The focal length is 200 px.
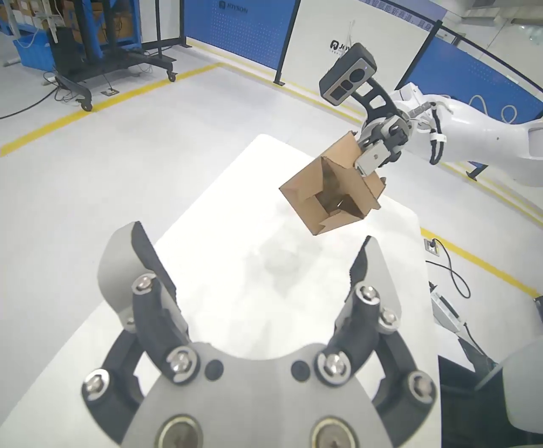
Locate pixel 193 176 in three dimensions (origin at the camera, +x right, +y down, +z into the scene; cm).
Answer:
(-43.9, -33.9, 133.9)

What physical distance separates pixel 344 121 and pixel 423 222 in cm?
158.7

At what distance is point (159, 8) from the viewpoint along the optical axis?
228.0 cm

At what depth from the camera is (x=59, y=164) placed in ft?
3.732

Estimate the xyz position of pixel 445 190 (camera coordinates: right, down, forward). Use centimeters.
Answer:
(204.4, -40.9, 212.5)

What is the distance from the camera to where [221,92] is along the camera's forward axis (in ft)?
7.175

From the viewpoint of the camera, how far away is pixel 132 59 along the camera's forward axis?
6.007 ft

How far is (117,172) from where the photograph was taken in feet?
3.952

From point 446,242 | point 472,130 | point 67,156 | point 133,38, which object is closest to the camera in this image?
point 472,130

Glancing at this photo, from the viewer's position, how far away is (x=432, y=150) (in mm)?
278

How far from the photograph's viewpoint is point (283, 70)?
2.647 metres

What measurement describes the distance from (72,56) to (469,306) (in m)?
3.415

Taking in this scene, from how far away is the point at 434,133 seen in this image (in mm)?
265

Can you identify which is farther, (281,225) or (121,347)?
(281,225)

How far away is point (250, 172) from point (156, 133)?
1.345m

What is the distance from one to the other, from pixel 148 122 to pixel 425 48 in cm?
283.2

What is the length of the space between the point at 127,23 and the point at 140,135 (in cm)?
176.1

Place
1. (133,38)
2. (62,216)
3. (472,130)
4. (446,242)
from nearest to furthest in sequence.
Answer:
(472,130)
(62,216)
(446,242)
(133,38)

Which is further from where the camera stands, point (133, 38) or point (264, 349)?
point (133, 38)

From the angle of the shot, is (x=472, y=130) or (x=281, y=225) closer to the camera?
(x=472, y=130)

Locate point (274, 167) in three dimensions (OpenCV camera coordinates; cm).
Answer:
(4.3, -17.5, 59.1)

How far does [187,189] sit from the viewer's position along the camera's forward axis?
1260 millimetres

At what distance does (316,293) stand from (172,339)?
36.9cm
